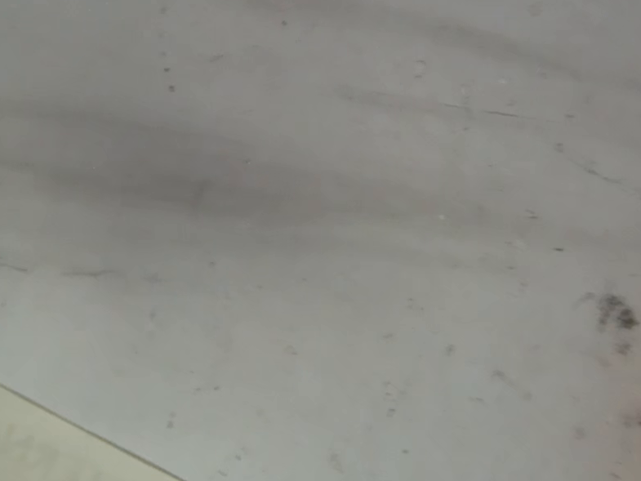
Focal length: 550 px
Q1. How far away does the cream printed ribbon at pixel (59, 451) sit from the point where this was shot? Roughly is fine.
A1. Approximately 16 centimetres.

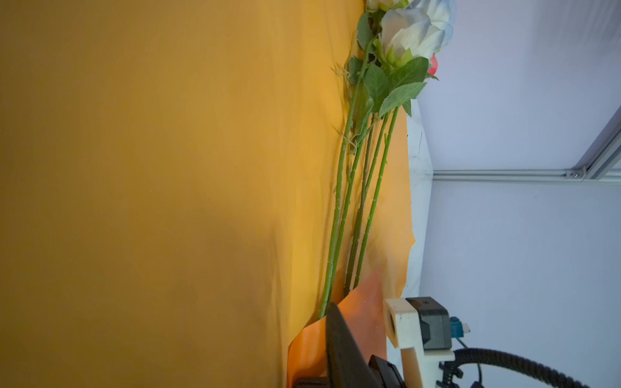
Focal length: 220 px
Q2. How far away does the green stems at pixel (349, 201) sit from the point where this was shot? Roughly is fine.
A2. Approximately 26 centimetres.

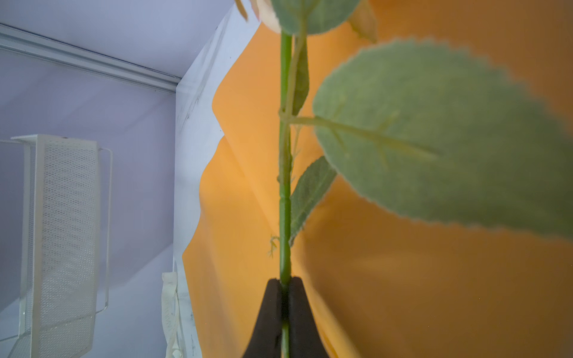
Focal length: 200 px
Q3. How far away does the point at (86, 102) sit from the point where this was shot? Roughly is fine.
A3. Approximately 41 centimetres.

